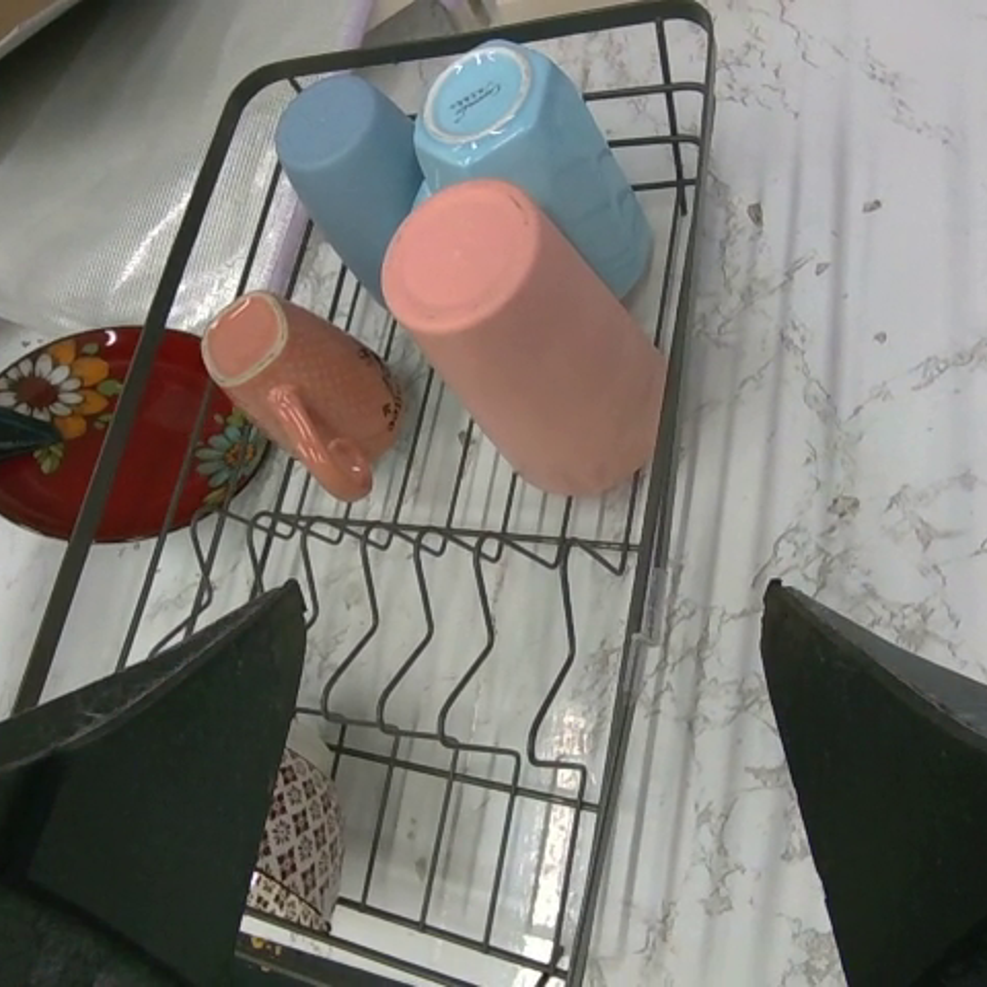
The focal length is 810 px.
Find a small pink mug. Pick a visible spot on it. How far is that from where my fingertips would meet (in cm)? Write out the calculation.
Where the fingertips would meet: pixel (530, 608), depth ≈ 14.9 cm
Small pink mug: pixel (313, 389), depth ≈ 35.9 cm
Ahead = object depth - fingertip depth = 35.9 - 14.9 = 21.0 cm
Right of the fingertips ≈ -10.0 cm
Down from the fingertips ≈ -6.8 cm
Straight-line distance = √(ahead² + right² + down²) = √(21.0² + (-10.0)² + (-6.8)²) = 24.2 cm
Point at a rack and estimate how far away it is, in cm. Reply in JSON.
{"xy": [484, 607], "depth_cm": 39.5}
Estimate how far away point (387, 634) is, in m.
0.406
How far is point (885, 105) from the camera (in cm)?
40.4
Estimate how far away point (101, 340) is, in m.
0.453
